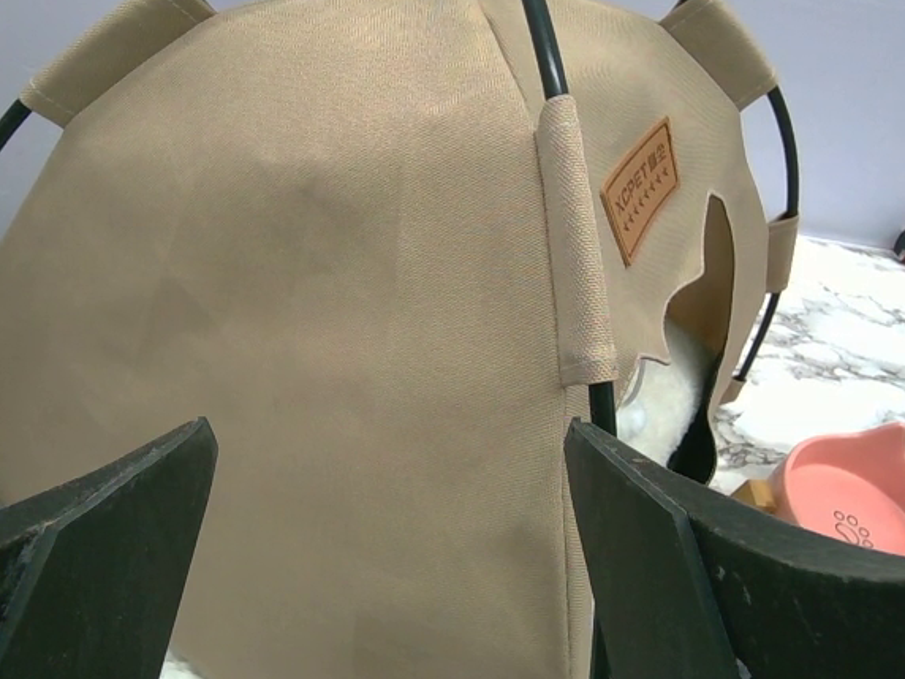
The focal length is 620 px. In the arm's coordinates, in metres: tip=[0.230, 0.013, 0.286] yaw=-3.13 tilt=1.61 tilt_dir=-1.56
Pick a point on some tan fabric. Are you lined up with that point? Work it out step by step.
Tan fabric: at (701, 24)
Where the gripper would land if lowered vertically: (366, 601)
Offset right in the image: about 0.120 m
Offset up in the image: about 0.185 m
Image right, in the arm's axes = (cos(yaw), sin(yaw)) = (cos(-3.13), sin(-3.13)) = (-1.000, -0.012)
Image up, in the arm's axes = (-sin(yaw), cos(yaw)) = (0.012, -1.000)
Move = offset right * image right + offset up * image up = 0.120 * (-1.000, -0.012) + 0.185 * (0.012, -1.000) = (-0.118, -0.186) m
New position = tip + move = (0.230, 0.013) + (-0.118, -0.186) = (0.112, -0.173) m
Length of the move = sqrt((-0.118)^2 + (-0.186)^2) = 0.220 m
Lined up (within 0.02 m)? 0.220 >= 0.02, so no
